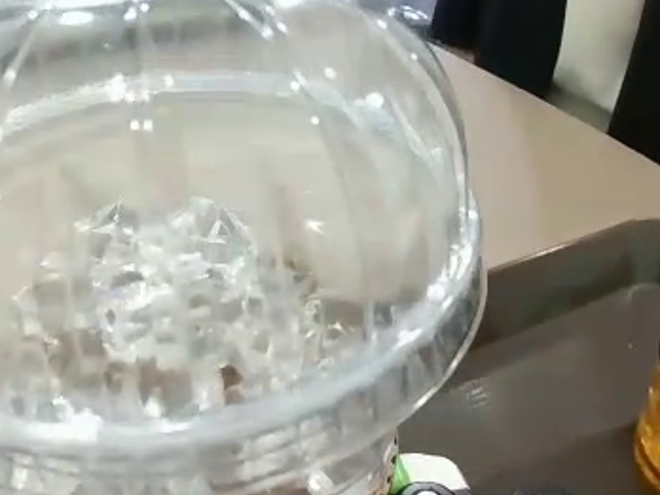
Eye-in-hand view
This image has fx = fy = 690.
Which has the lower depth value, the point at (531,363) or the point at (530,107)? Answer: point at (531,363)
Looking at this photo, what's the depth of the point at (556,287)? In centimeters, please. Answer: 30.9
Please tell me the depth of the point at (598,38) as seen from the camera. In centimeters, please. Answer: 53.6
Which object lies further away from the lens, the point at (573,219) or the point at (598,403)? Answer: point at (573,219)
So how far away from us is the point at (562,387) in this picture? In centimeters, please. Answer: 27.2
